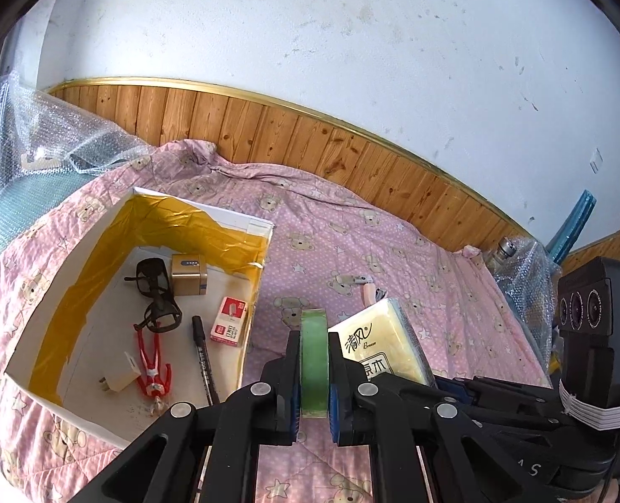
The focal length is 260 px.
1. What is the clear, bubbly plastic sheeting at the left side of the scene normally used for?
Protecting items during packing
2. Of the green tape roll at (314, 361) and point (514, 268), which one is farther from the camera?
Between point (514, 268) and the green tape roll at (314, 361), the greater distance from the camera belongs to point (514, 268).
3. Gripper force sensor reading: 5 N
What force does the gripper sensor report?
5 N
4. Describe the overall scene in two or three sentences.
A black gripper holds a green object above a surface covered with pink patterned fabric. On the left is an open white box with yellow tape inside it, holding several small items, and a soft packet lies to the right of the gripper's jaws. Behind are wooden panelling, a pale wall and some clear bubble wrap.
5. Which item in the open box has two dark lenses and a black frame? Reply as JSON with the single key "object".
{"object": "sunglasses"}
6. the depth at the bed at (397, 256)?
The camera is separated from the bed at (397, 256) by 64.9 cm.
